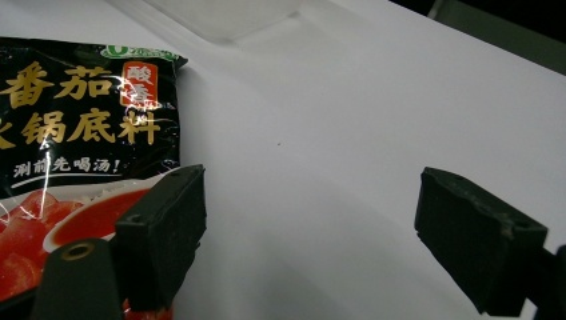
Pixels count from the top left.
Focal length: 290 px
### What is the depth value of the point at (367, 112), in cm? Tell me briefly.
The estimated depth of the point at (367, 112) from the camera is 22 centimeters.

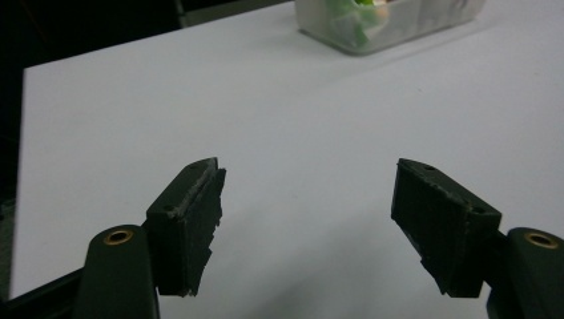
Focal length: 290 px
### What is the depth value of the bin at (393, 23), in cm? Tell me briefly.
The estimated depth of the bin at (393, 23) from the camera is 30 centimeters.

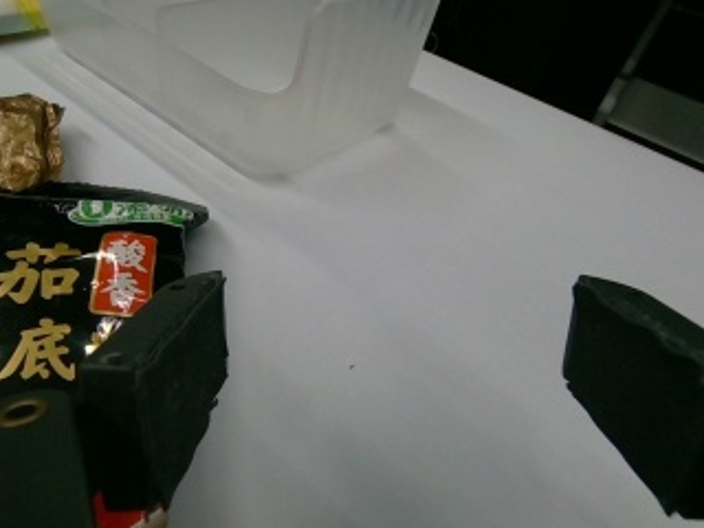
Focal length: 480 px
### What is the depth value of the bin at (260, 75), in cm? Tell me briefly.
The estimated depth of the bin at (260, 75) from the camera is 33 centimeters.

